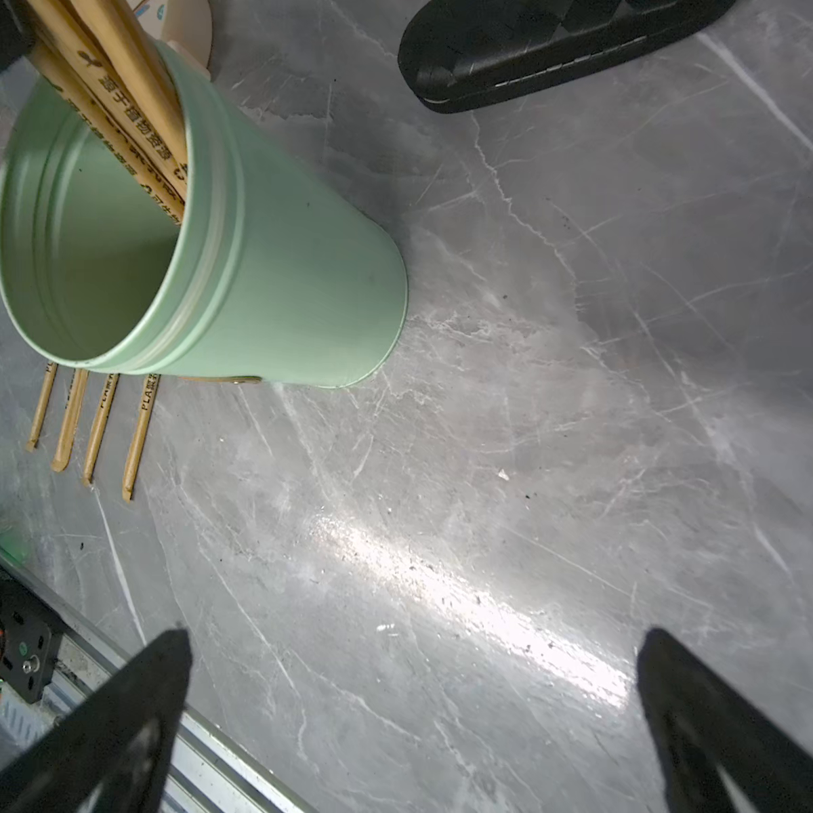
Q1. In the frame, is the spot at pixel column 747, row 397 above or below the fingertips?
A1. above

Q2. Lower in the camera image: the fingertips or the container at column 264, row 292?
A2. the fingertips

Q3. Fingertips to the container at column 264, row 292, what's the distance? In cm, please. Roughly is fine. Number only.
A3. 12

